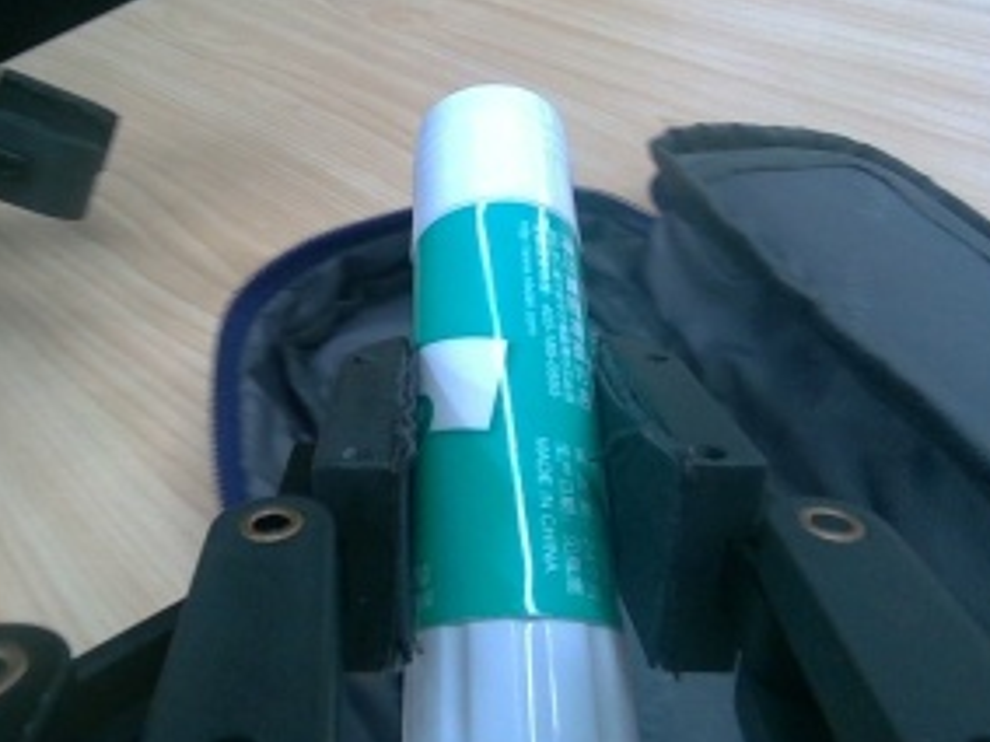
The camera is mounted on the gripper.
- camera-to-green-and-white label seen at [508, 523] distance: 8 cm
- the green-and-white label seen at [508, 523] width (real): 2 cm
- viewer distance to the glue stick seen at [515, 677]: 7 cm
